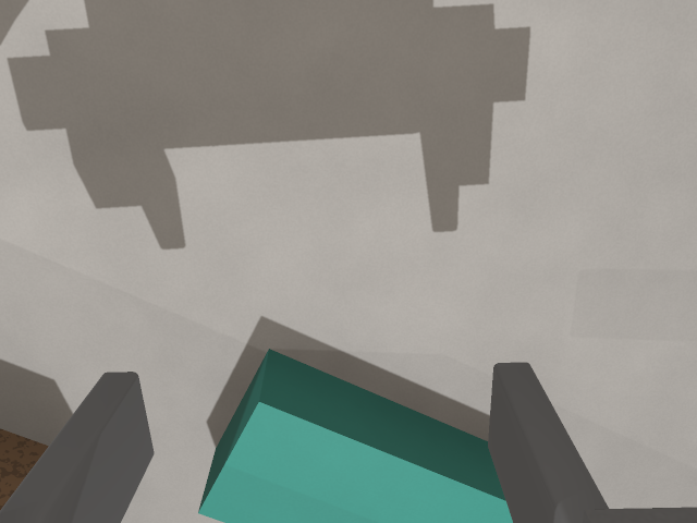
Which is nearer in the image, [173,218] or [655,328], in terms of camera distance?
[173,218]

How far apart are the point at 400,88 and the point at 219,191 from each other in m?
0.061

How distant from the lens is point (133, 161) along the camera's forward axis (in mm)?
163

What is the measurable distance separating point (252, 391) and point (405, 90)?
10.5cm

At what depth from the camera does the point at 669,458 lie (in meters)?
0.212

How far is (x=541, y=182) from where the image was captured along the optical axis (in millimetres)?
170

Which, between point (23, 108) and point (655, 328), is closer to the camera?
point (23, 108)

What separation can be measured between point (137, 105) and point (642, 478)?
22.3 centimetres

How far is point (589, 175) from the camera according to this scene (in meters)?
0.170

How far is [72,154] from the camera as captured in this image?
16.2 centimetres

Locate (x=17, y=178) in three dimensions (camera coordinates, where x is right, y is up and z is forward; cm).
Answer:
(-9.8, 2.5, 16.4)

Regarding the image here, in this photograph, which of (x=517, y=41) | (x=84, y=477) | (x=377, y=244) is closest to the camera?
(x=84, y=477)

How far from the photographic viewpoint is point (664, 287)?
0.185 metres

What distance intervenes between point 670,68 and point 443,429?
5.30 inches

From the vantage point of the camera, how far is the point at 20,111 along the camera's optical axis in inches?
6.18

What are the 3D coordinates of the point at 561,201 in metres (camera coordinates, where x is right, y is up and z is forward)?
(0.066, 0.019, 0.173)

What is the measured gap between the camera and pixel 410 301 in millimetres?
183
